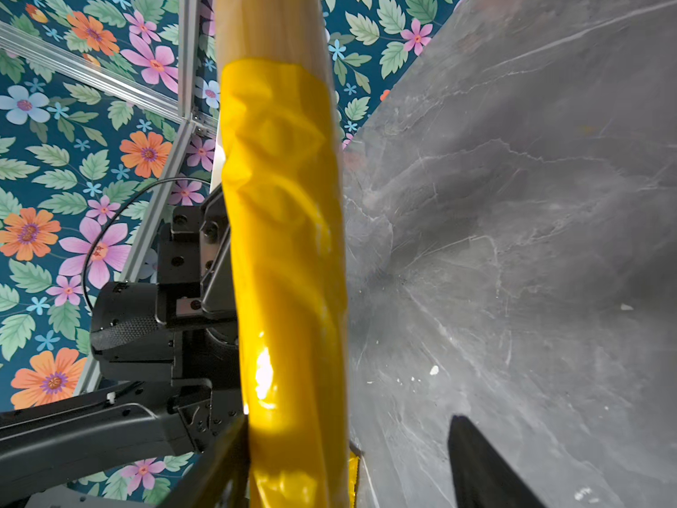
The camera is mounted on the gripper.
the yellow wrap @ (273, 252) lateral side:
Left.
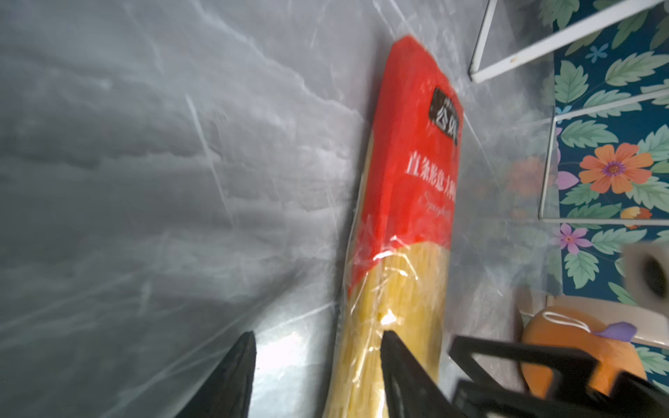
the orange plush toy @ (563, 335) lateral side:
Right.
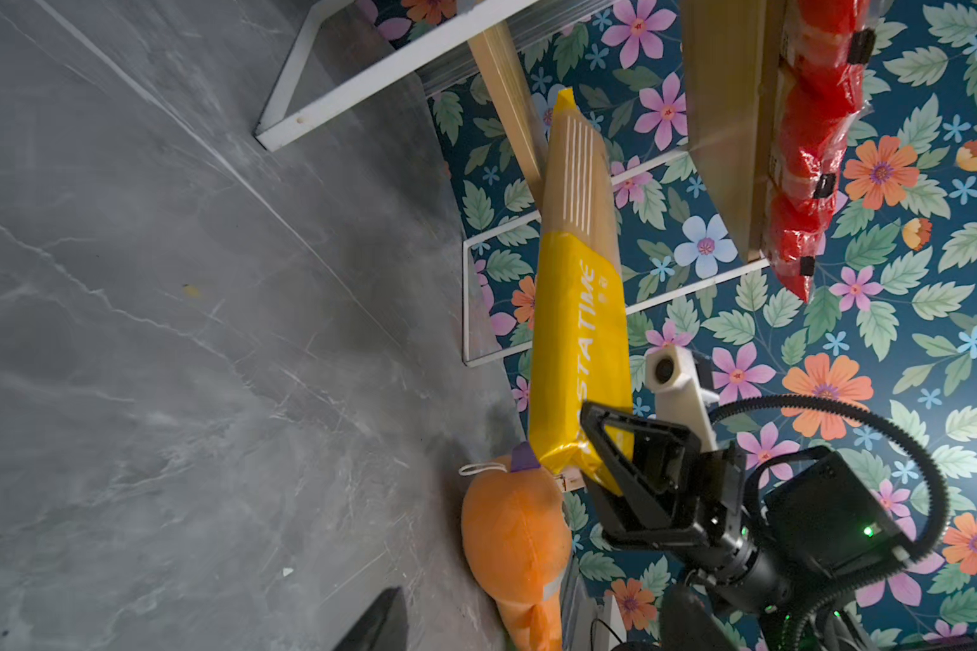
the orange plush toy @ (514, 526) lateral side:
Left.
